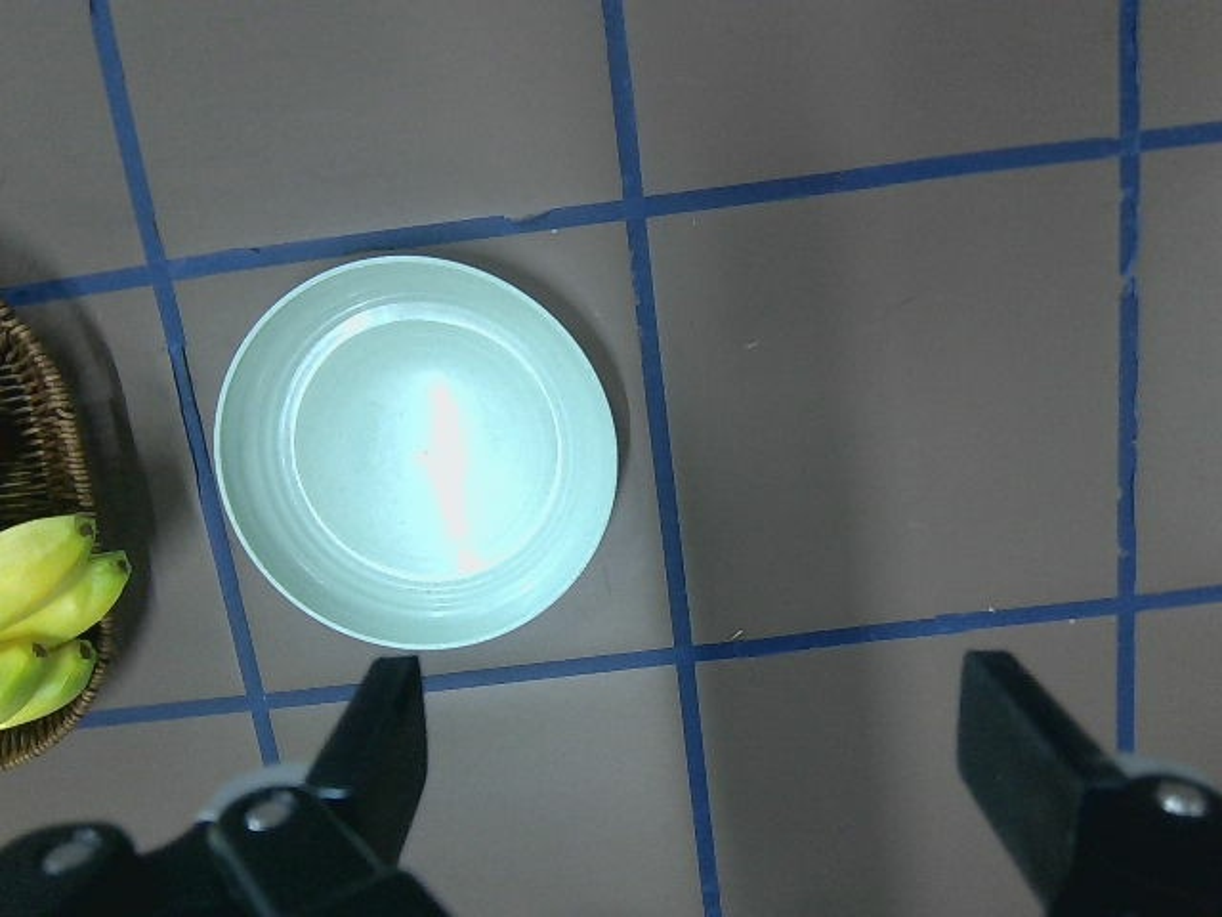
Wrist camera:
I'm trying to figure out the layout here. Is the round pale mint-green plate near 413,444 on the left or the right of the basket near 44,472 in the photo?
Right.
Is the round pale mint-green plate near 413,444 too wide for fingers limited to a 0.12 meters opening?
Yes.
